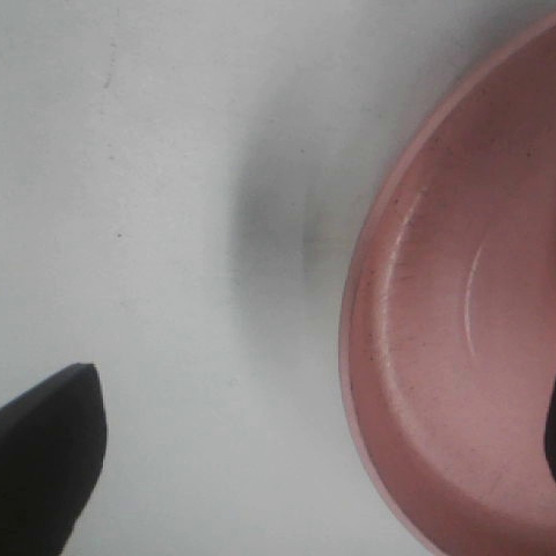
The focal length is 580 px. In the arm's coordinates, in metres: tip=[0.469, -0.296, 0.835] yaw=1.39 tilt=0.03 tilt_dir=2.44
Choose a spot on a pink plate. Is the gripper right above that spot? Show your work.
Pink plate: pixel (474, 349)
Going straight down, the gripper lands at: (316, 272)
Error right in the image ≈ 0.054 m
Error up in the image ≈ -0.025 m
Image right, in the arm's axes = (cos(yaw), sin(yaw)) = (cos(1.39), sin(1.39)) = (0.180, 0.984)
Image up, in the arm's axes = (-sin(yaw), cos(yaw)) = (-0.984, 0.180)
Move = error right · image right + error up · image up = 0.054 · (0.180, 0.984) + (-0.025) · (-0.984, 0.180) = (0.034, 0.049) m
Target = tip + move = (0.469, -0.296) + (0.034, 0.049) = (0.503, -0.247) m
Length of the move = √(0.034² + 0.049²) = 0.060 m
Lined up (within 0.02 m)? 0.060 ≥ 0.02, so no
